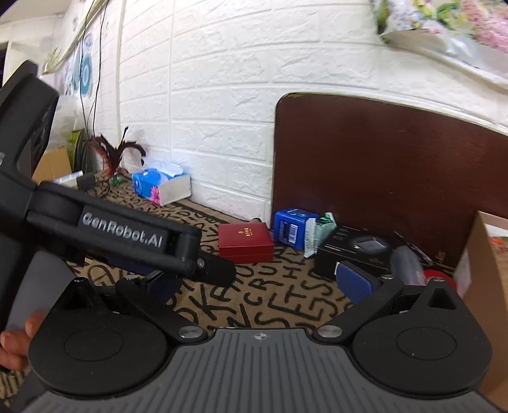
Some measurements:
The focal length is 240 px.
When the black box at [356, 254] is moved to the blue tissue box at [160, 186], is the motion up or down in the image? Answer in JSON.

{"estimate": "up"}

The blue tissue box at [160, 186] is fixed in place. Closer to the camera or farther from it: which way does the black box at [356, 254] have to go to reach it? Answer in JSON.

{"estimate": "farther"}

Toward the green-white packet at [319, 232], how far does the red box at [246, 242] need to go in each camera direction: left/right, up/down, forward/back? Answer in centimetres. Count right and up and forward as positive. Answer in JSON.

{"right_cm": 11.2, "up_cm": 1.3, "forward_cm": 1.3}

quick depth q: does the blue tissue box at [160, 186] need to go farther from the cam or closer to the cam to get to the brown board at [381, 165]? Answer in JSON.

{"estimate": "closer"}

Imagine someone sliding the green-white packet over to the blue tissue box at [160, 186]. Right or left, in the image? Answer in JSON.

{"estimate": "left"}

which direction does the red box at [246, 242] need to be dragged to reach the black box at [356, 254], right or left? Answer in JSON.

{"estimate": "right"}

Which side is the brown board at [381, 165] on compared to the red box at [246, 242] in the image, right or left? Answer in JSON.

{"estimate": "right"}

